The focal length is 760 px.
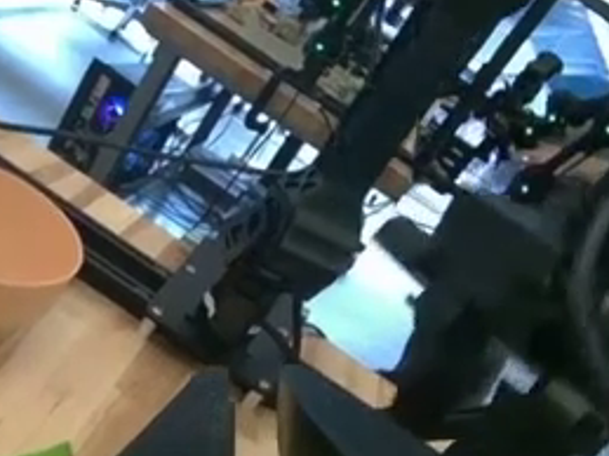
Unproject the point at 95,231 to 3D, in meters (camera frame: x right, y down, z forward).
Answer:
(-0.194, 0.003, 0.689)

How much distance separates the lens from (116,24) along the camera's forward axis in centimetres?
447.9

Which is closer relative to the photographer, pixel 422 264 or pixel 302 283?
pixel 422 264

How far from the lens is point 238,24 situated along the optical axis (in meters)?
2.07

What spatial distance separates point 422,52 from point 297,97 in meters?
1.29

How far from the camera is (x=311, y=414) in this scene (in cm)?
8.7

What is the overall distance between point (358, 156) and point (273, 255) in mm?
98

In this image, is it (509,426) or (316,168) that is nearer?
(509,426)

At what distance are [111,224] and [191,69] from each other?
122.4 cm

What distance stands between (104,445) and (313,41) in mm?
1638

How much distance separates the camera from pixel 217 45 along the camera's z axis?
187.2cm

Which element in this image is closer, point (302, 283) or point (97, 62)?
point (302, 283)

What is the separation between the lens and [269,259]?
597 mm

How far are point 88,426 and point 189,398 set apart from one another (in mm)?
439

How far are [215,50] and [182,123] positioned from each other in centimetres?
111.9

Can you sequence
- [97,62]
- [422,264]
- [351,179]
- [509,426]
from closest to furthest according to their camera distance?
1. [509,426]
2. [422,264]
3. [351,179]
4. [97,62]

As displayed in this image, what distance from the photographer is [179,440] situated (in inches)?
3.04

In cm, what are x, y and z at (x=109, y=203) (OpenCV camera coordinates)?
(-20.7, -2.6, 79.0)

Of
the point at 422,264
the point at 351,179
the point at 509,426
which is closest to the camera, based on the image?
the point at 509,426

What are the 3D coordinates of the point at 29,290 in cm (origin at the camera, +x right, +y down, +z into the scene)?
(-17.2, 3.9, 45.7)

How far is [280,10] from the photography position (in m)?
2.34

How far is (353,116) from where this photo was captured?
580 mm

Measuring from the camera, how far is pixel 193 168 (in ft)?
9.40
